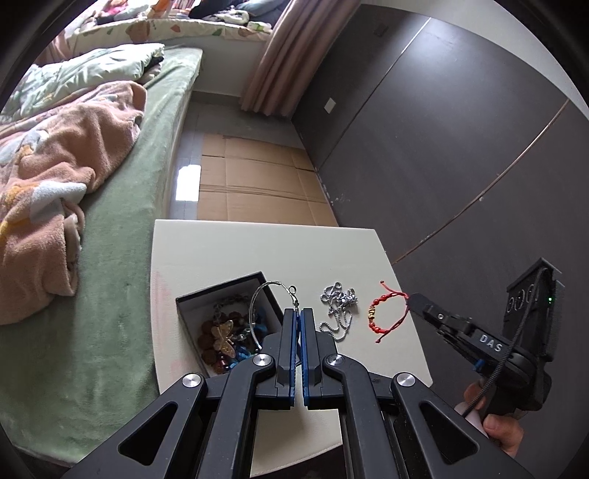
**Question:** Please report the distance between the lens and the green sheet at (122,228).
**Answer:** 25.2 cm

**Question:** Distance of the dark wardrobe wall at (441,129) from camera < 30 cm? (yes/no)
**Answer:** no

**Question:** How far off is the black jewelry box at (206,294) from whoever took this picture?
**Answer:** 22.7 cm

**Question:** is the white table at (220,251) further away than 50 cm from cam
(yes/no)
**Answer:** no

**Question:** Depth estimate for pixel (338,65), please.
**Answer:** 103.7 cm

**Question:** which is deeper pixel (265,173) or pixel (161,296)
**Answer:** pixel (265,173)

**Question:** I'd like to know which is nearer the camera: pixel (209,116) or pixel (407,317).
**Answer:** pixel (407,317)

